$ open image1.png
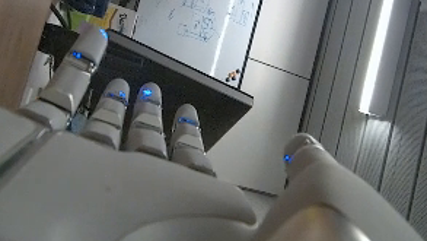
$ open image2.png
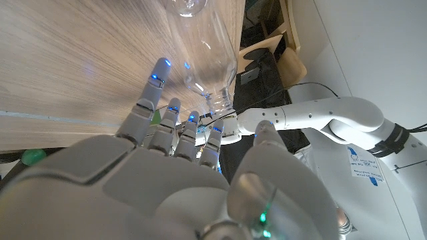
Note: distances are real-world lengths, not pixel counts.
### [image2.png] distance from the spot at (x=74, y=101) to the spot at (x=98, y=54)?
Around 16 centimeters.

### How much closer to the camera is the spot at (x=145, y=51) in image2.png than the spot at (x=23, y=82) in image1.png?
21 centimeters.

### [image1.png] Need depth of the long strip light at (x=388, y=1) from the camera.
Around 166 centimeters.

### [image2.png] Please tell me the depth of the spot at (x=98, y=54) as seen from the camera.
Around 22 centimeters.

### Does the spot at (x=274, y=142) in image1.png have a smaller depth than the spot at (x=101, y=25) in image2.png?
No.

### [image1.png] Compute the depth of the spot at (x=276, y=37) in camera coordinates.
Around 226 centimeters.

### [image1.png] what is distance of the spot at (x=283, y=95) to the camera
Around 237 centimeters.

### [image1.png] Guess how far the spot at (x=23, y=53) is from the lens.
Around 41 centimeters.

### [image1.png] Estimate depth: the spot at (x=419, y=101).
Around 156 centimeters.

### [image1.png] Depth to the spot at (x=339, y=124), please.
Around 203 centimeters.

